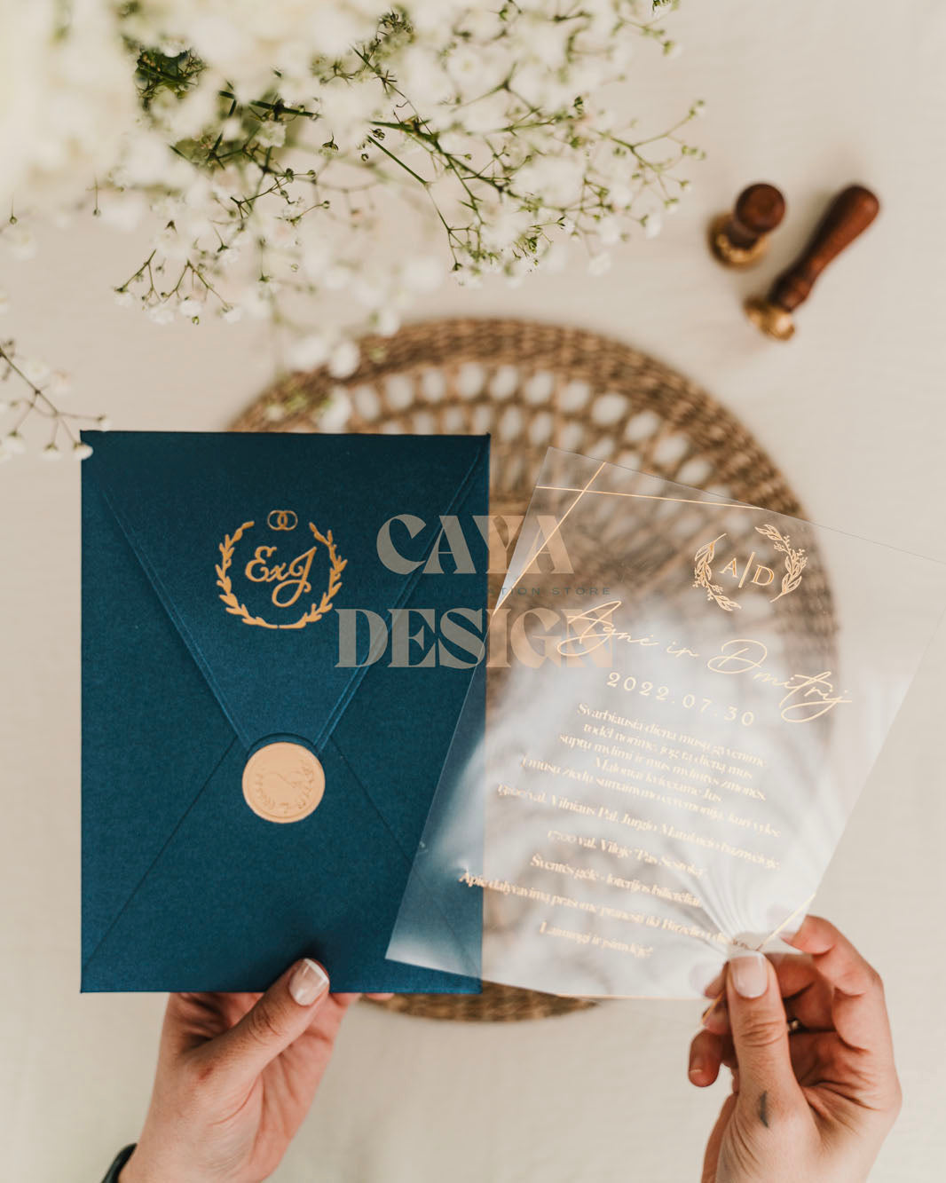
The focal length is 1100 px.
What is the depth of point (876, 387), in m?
0.480
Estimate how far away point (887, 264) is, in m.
0.479
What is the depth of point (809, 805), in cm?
42.9
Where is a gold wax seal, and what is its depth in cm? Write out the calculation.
Location: (283, 782)
Edges: (244, 784), (324, 781)
Span in pixels = √((324 - 244)² + (784 - 781)²) = 80 px
True span ≈ 3.0 cm
Depth = focal length × true span / span in pixels = 1100 × 3.0 / 80 = 41.2 cm
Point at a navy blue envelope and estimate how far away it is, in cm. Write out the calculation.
Location: (256, 668)
Edges: (214, 986), (313, 437)
Span in pixels = √((313 - 214)² + (986 - 437)²) = 558 px
True span ≈ 20.8 cm
Depth = focal length × true span / span in pixels = 1100 × 20.8 / 558 = 41.0 cm
